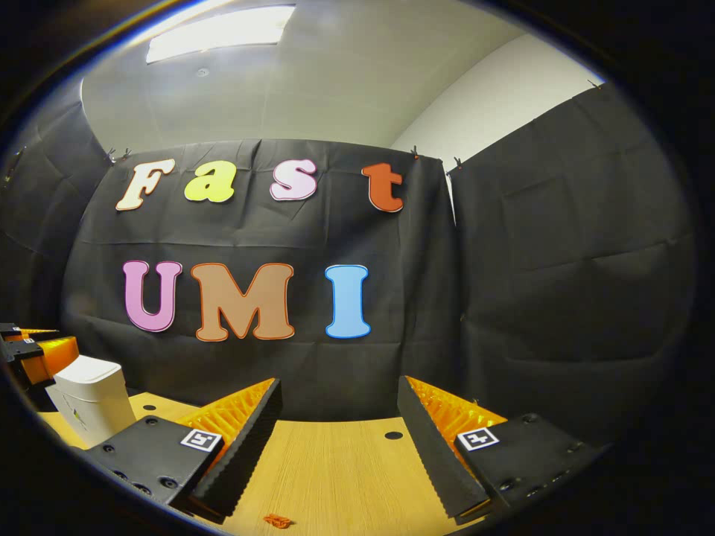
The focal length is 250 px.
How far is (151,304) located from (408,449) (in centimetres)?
100.4

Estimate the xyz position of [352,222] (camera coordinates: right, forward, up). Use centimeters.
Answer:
(-1.5, 90.7, 19.3)

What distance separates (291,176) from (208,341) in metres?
0.793

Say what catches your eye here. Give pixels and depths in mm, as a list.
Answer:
- wooden table [341,465]: 406 mm

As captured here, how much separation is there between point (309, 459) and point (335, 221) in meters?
0.876

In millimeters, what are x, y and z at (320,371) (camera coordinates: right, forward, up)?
(-114, 724, -379)

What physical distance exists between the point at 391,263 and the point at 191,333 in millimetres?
768

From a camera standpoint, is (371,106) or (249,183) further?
(371,106)

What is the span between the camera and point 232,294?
2.413 feet

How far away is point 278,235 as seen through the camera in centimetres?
83.1

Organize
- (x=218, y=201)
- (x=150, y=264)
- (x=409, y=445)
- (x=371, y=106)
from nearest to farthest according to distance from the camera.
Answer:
(x=409, y=445), (x=150, y=264), (x=218, y=201), (x=371, y=106)

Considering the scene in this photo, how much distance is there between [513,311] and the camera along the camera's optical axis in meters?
0.695

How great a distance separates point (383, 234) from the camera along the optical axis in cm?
92.6

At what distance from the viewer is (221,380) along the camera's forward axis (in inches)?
25.67

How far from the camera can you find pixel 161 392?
0.579 metres

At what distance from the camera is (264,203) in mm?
879

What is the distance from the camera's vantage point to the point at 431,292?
2.860 ft

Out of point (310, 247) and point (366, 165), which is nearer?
point (310, 247)
